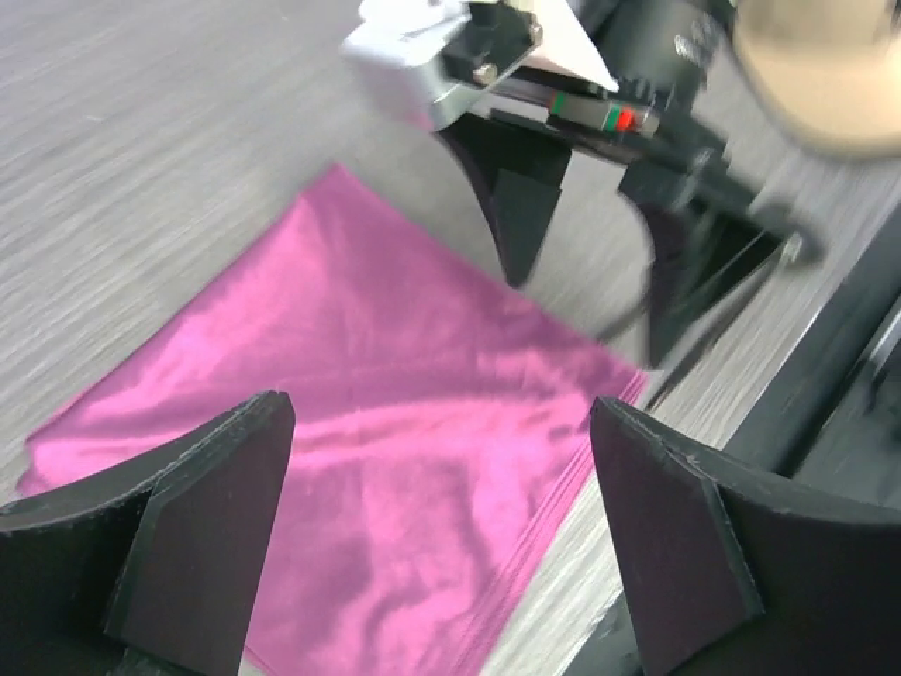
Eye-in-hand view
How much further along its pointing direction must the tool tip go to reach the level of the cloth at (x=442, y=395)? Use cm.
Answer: 10.0 cm
